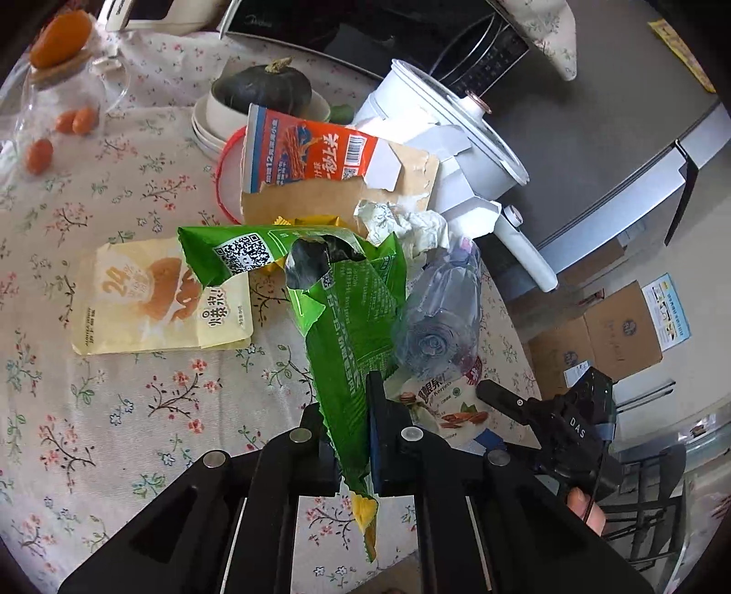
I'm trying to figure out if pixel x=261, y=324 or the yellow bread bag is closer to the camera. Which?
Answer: The yellow bread bag
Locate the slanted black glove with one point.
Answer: No slanted black glove in view, so I can't say.
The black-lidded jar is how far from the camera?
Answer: I don't see a black-lidded jar.
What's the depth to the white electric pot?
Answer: Approx. 22.2 cm
